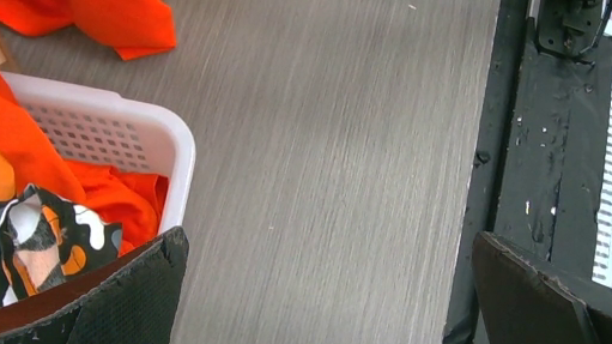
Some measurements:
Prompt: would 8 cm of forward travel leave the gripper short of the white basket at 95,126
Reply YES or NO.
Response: YES

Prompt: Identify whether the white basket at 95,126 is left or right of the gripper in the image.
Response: Easy: left.

